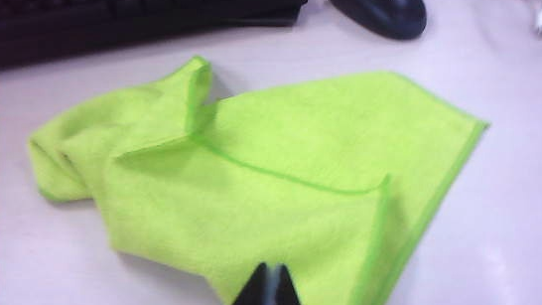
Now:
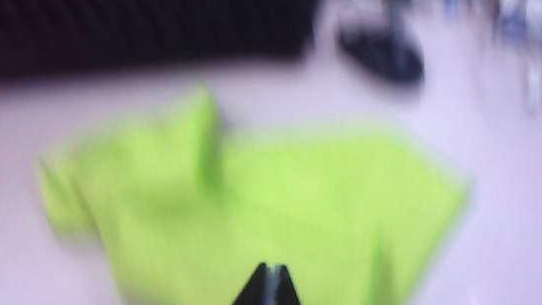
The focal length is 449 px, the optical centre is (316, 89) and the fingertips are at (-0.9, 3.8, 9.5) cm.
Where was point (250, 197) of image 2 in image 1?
[247, 154]
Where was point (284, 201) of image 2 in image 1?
[283, 154]
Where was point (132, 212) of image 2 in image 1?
[123, 178]
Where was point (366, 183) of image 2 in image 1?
[370, 129]
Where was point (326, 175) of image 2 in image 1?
[326, 125]
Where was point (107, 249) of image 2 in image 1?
[101, 215]
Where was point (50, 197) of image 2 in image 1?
[41, 171]
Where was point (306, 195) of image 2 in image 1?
[306, 146]
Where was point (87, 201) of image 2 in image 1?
[79, 171]
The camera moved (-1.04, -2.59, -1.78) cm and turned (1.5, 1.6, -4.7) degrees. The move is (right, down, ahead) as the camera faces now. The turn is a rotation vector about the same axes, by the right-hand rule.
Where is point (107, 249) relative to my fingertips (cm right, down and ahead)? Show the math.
Same point in image 1: (101, 215)
Lens distortion: small
Corrected for the turn = (101, 215) rotated by (-1.5, -1.6, 4.7) degrees = (73, 211)
Parallax in y = 211 - 249 = -38 px
Pixels from centre = 211 - 89 = 122 px
Depth = (focal length × move down - pixels from centre × move ahead) / parallax = (449 × (-2.59) - 122 × (-1.78)) / (-38) = (-1162.91 - (-217.16)) / (-38) = -945.75 / (-38) = 24.9 cm
Right of the camera = (x - centre x) × depth / focal length = (107 - 316) × 24.9 / 449 = -11.6 cm
Down from the camera = (y - centre y) × depth / focal length = (249 - 89) × 24.9 / 449 = 8.9 cm
From the fingertips = (right, down, depth) - fingertips = (-11.6, 8.9, 24.9) - (-0.9, 3.8, 9.5) = (-10.7, 5.1, 15.4) cm
Between the fingers? no
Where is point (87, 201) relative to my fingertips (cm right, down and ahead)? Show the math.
Same point in image 1: (79, 171)
Lens distortion: small
Corrected for the turn = (79, 171) rotated by (-1.5, -1.6, 4.7) degrees = (55, 164)
Parallax in y = 164 - 201 = -37 px
Pixels from centre = 164 - 89 = 75 px
Depth = (focal length × move down - pixels from centre × move ahead) / parallax = (449 × (-2.59) - 75 × (-1.78)) / (-37) = (-1162.91 - (-133.5)) / (-37) = -1029.41 / (-37) = 27.8 cm
Right of the camera ≈ -14.0 cm
Down from the camera ≈ 6.8 cm
From the fingertips = (right, down, depth) - fingertips = (-14.0, 6.8, 27.8) - (-0.9, 3.8, 9.5) = (-13.1, 3.0, 18.3) cm
Between the fingers? no
